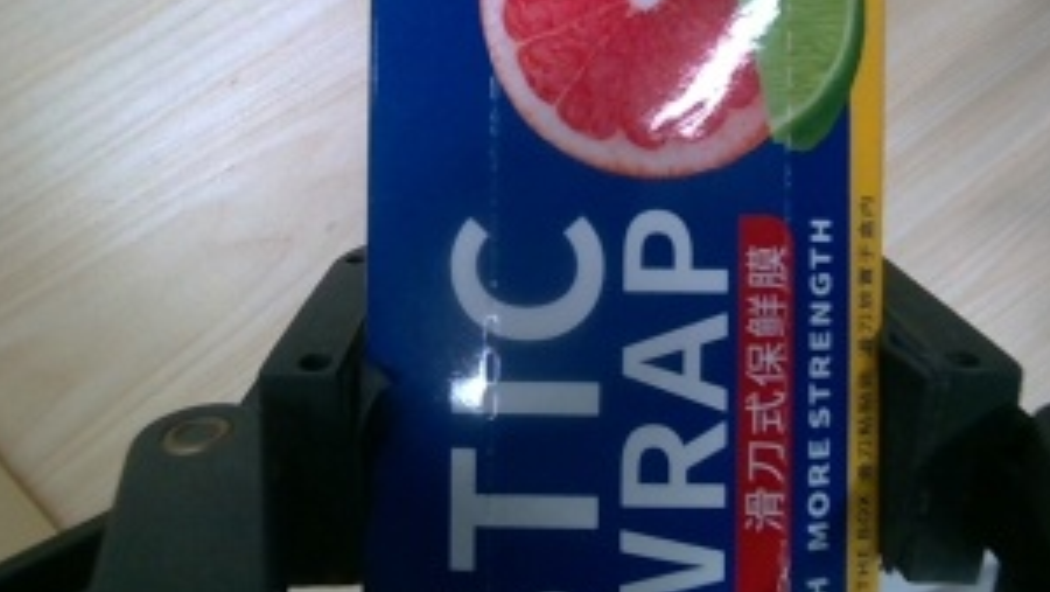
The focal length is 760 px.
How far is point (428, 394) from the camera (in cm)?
7.8
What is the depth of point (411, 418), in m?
0.078
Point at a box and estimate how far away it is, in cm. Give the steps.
Location: (628, 106)
Endpoints: (372, 240), (880, 246)
Apparent size = sqrt((880 - 372)^2 + (246 - 240)^2) = 508 px
Physical size: about 5.3 cm
Depth = focal length * physical size / apparent size = 760 * 5.3 / 508 = 7.9 cm
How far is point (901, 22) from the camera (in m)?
0.286
